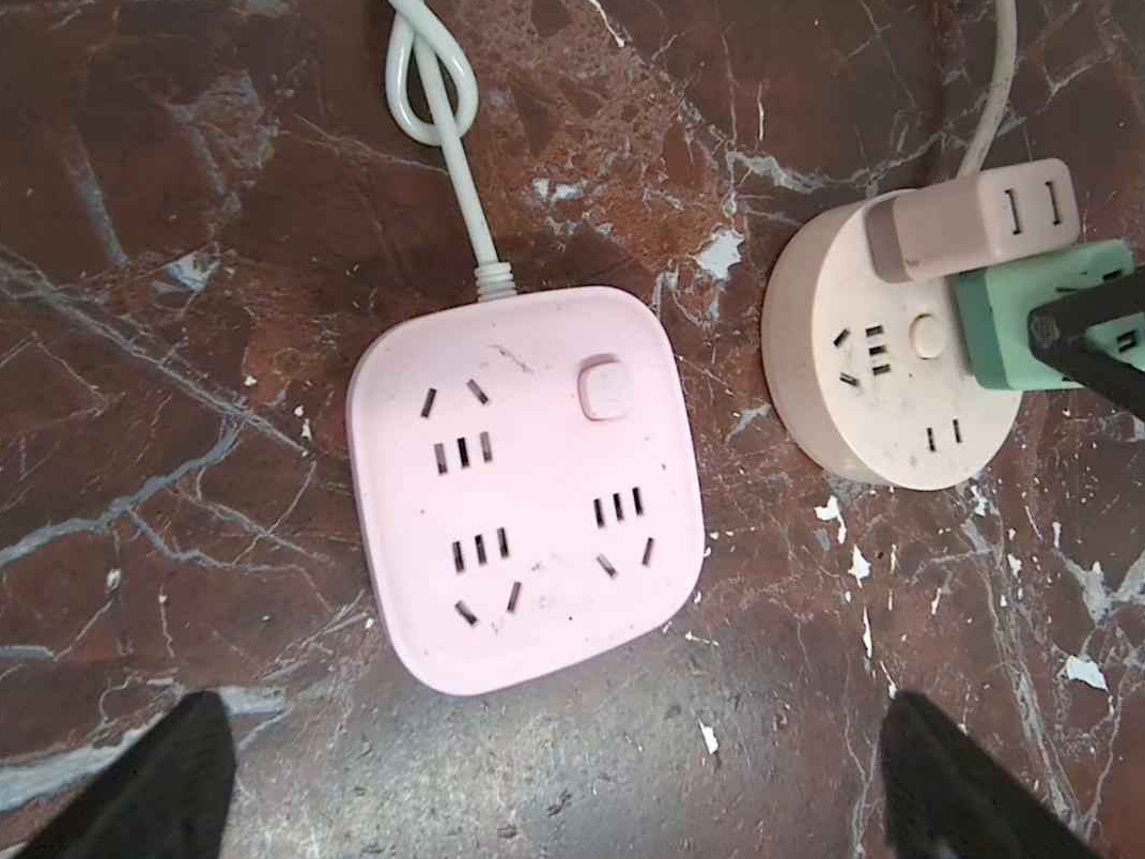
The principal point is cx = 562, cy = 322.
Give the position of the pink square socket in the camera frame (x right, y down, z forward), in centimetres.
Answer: (-1.0, 4.1, 20.2)
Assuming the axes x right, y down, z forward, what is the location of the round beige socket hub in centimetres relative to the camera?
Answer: (11.1, 2.4, 24.9)
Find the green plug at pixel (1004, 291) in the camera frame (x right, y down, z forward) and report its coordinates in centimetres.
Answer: (14.7, -1.1, 23.9)
